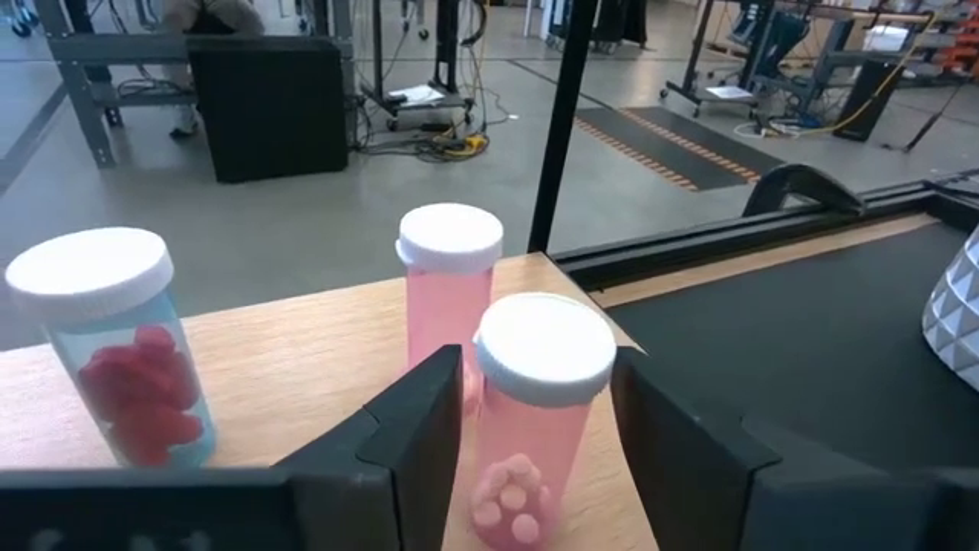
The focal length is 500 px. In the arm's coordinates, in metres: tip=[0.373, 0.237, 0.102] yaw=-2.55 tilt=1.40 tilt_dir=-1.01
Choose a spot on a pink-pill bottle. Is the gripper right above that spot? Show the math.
Pink-pill bottle: pixel (528, 421)
Where the gripper would land: (539, 366)
Error right in the image ≈ -0.004 m
Error up in the image ≈ -0.018 m
Image right, in the arm's axes = (cos(yaw), sin(yaw)) = (cos(-2.55), sin(-2.55)) = (-0.830, -0.558)
Image up, in the arm's axes = (-sin(yaw), cos(yaw)) = (0.558, -0.830)
Move = error right × image right + error up × image up = -0.004 × (-0.830, -0.558) + (-0.018) × (0.558, -0.830) = (-0.007, 0.017) m
Target = tip + move = (0.373, 0.237) + (-0.007, 0.017) = (0.366, 0.254) m
Distance to move = √((-0.007)² + 0.017²) = 0.018 m
Lined up (within 0.02 m)? 0.018 < 0.02, so yes
